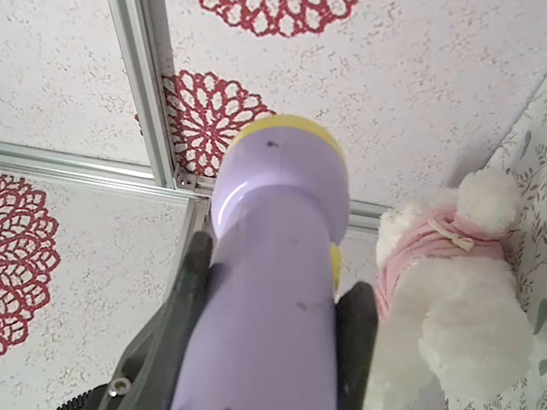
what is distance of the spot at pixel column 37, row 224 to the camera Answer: roughly 75.7 cm
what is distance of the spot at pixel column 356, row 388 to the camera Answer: roughly 11.4 cm
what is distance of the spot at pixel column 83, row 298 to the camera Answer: roughly 70.4 cm
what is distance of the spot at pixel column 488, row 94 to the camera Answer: roughly 56.7 cm
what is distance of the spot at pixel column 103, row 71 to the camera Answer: roughly 62.7 cm
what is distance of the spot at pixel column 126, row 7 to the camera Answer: roughly 50.9 cm
